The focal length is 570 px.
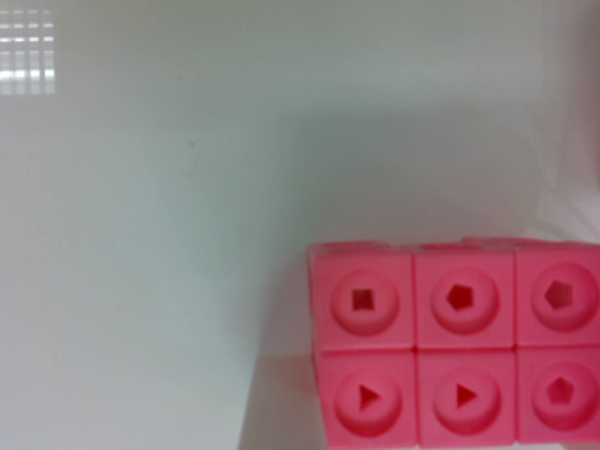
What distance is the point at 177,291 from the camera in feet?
0.49

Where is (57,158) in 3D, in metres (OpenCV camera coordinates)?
(-0.062, -0.017, 0.148)

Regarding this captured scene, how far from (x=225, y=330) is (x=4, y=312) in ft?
0.19

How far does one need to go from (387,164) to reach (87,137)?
78 millimetres

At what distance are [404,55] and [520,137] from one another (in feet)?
0.12

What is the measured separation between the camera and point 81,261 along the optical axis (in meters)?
0.15

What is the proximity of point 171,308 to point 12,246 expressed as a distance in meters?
0.04

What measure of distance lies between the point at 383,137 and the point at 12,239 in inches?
3.91

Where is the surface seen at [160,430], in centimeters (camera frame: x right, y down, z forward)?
(-3.7, 5.4, 15.2)

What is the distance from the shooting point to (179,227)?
0.492 ft

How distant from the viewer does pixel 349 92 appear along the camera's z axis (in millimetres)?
149

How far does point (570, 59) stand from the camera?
0.493 ft

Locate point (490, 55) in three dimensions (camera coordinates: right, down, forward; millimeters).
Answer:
(49, -44, 150)

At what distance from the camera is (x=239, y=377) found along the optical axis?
0.15 metres

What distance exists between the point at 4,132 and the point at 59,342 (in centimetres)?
5.6

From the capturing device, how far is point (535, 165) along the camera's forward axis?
0.15 m

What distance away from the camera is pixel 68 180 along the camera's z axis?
149 millimetres

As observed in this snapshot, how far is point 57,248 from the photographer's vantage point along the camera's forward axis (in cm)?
14.9
